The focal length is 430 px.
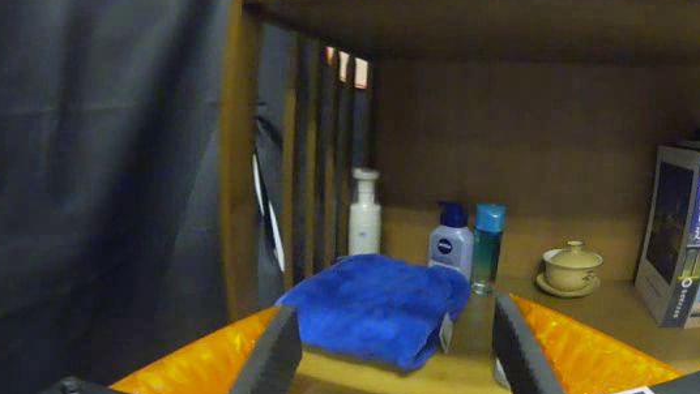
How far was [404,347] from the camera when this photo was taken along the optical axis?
1.224 feet

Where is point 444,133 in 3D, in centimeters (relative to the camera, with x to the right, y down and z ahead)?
(14.6, -11.1, 64.4)

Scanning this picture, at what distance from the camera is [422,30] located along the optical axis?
1.388ft

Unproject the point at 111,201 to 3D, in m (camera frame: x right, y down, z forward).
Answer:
(-0.532, 0.031, 0.852)

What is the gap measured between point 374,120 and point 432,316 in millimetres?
389

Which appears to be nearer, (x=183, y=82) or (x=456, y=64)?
(x=456, y=64)

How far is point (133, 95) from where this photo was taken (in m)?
0.885

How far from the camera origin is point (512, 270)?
64.0 centimetres

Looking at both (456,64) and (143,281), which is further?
(143,281)

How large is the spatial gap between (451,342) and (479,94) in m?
0.412

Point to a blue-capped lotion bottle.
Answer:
[451, 238]

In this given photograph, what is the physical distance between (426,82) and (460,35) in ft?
0.673

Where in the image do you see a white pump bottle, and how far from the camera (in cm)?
(365,212), 60.0 cm

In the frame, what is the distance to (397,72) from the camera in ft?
2.151

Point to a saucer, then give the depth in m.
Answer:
(570, 290), 0.523 m

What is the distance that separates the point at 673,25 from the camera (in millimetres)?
286

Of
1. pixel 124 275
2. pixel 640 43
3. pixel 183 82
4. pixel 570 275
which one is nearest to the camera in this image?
pixel 640 43

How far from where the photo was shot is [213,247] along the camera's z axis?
1185 millimetres

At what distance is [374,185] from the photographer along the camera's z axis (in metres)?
0.599

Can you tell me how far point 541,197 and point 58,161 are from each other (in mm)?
885

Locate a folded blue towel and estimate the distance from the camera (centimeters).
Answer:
(378,309), 42.9 centimeters
